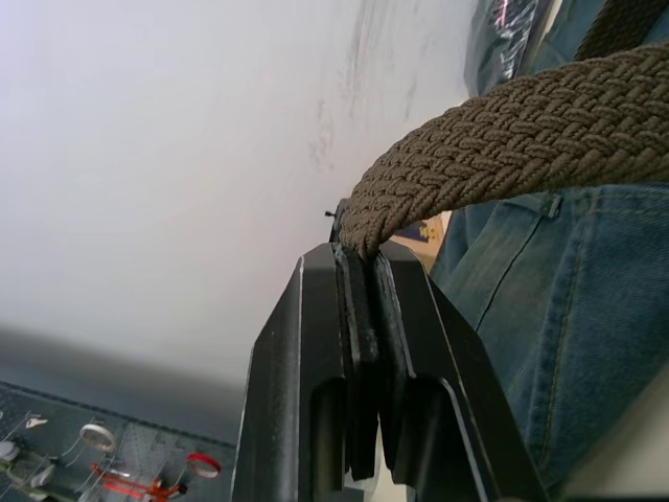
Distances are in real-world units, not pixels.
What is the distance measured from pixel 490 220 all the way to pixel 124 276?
2.666ft

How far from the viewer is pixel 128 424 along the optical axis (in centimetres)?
95.9

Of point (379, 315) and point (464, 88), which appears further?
point (464, 88)

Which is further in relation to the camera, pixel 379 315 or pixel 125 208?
pixel 125 208

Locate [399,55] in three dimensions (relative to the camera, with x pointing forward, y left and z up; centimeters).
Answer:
(57.8, -10.1, 26.8)

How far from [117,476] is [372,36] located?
1241mm

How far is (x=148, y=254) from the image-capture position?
2.764ft

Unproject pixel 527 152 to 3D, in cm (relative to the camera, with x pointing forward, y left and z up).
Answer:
(6.9, -3.5, 1.6)

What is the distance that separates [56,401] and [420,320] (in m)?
1.207

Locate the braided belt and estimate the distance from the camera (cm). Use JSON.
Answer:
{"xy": [523, 135], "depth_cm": 7.0}

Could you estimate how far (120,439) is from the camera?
3.278 feet

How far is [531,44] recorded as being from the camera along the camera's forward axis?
424 mm

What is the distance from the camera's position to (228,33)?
601mm

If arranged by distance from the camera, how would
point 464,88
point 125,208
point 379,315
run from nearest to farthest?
point 379,315 → point 464,88 → point 125,208

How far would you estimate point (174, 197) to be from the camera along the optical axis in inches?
30.60

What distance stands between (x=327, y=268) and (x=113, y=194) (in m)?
0.847

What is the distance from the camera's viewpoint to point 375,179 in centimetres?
8.3

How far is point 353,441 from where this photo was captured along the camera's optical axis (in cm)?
6.3
